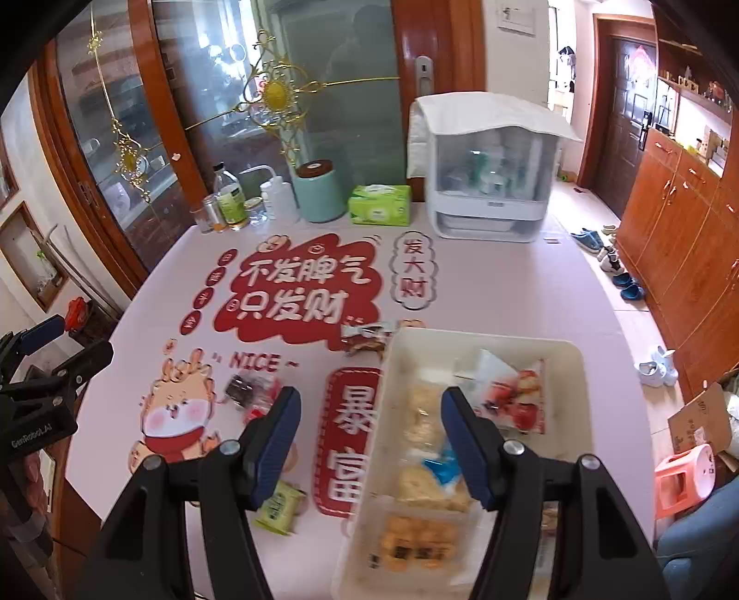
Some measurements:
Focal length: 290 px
**Question:** Please compare the surface at (218, 411) and the surface at (272, 511) and say which is nearer to the camera.
**Answer:** The surface at (272, 511).

**Question:** Range to the surface at (437, 162)?
**Answer:** Approx. 42.4 cm.

**Question:** What's the range from the camera to the surface at (221, 291)?
**Answer:** Approx. 53.0 cm.

